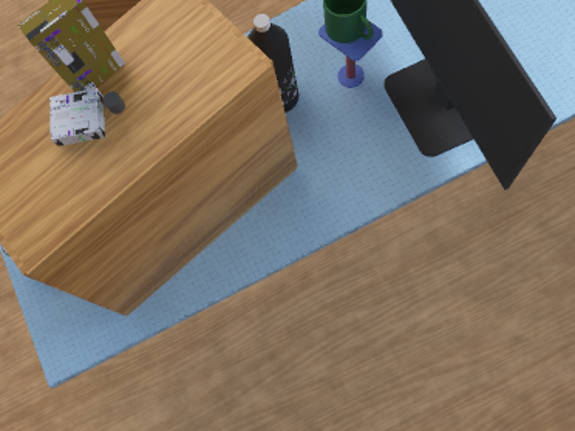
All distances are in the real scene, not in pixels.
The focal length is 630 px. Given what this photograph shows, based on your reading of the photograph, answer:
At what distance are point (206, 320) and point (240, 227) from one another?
95.0 cm

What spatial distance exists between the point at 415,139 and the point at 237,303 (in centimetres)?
108.9

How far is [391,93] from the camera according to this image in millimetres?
1456

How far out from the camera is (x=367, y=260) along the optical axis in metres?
2.280

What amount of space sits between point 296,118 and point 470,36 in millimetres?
469

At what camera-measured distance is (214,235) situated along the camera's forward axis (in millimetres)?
1385

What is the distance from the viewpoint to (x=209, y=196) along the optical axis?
121.2 cm

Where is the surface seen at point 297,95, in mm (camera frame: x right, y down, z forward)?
(22, -277, 1466)

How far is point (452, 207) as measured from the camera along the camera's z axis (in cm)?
230.4

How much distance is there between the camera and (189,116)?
3.254 feet

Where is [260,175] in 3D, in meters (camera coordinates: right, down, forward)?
(-0.057, -0.083, 1.314)

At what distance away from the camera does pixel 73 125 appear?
978mm

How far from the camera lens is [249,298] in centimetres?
228.1

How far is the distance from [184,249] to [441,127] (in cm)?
61.7

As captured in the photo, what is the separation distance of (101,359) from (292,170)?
595mm

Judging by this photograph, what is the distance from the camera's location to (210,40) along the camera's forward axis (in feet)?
3.371

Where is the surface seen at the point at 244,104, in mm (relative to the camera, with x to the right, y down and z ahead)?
(-70, -182, 1036)
